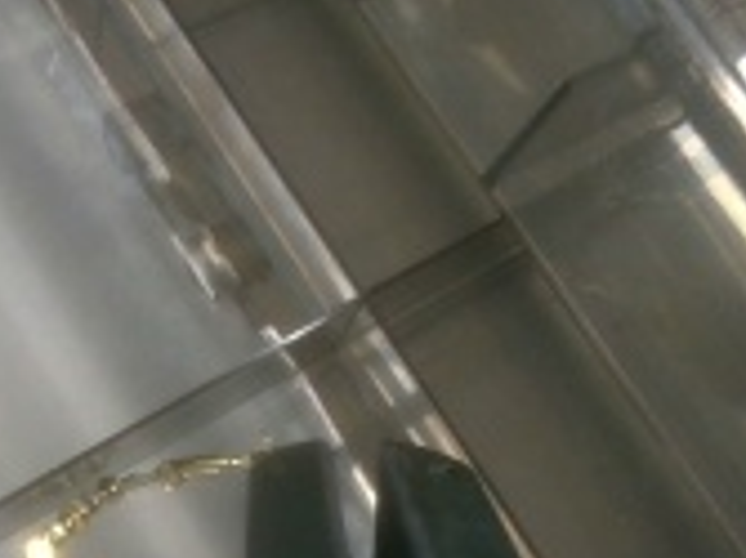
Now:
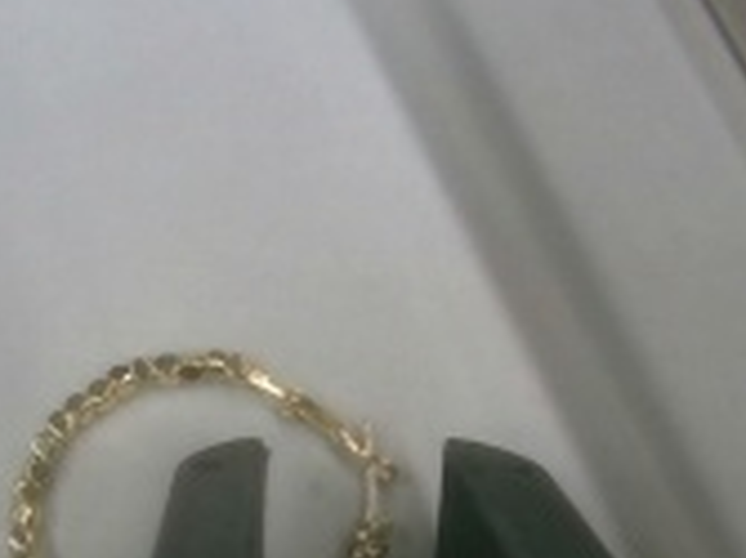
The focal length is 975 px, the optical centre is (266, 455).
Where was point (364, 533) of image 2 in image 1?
out of view
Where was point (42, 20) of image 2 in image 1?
out of view
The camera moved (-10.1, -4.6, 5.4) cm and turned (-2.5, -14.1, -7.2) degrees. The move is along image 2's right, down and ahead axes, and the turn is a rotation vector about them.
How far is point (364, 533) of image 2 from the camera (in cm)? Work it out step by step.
Match in image 1: out of view, so can't triangulate
Depth by eye ≈ 11.4 cm
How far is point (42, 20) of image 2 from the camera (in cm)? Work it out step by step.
Match in image 1: out of view, so can't triangulate
Depth by eye ≈ 12.8 cm
